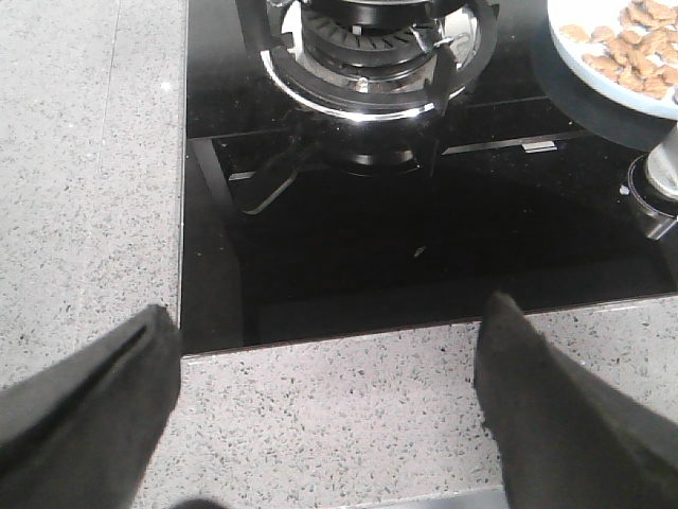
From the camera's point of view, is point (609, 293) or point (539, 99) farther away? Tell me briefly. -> Point (539, 99) lies farther out.
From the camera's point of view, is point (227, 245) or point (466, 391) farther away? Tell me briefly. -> Point (227, 245) lies farther out.
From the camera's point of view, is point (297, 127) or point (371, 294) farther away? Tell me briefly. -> Point (297, 127) lies farther out.
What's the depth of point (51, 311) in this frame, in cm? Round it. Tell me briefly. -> Close to 31 centimeters.
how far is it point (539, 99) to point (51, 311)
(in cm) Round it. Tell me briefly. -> ~35 centimeters
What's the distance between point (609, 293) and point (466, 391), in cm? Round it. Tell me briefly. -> About 10 centimeters, straight-line.
